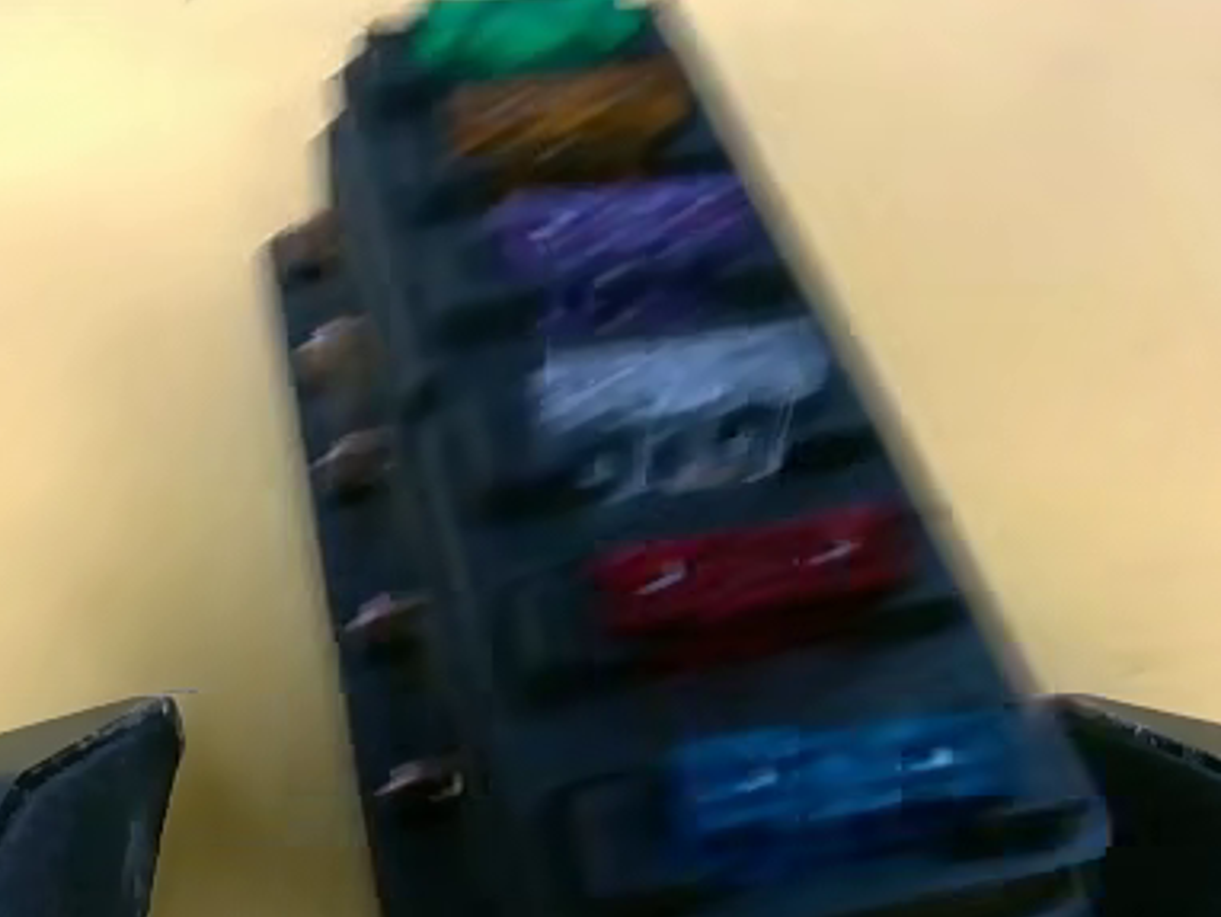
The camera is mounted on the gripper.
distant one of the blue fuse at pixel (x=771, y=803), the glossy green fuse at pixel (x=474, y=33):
The glossy green fuse
